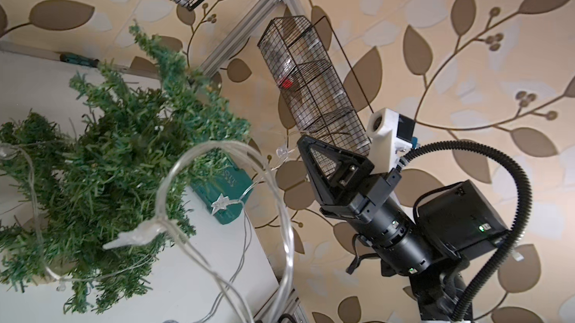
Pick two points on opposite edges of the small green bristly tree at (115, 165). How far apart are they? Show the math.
True size ≈ 22.9 cm
Endpoints: (3, 283), (202, 75)
Size in pixels = √((202 - 3)² + (283 - 75)²) = 288 px
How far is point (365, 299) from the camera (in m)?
0.775
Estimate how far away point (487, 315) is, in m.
0.628
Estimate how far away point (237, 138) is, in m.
0.233
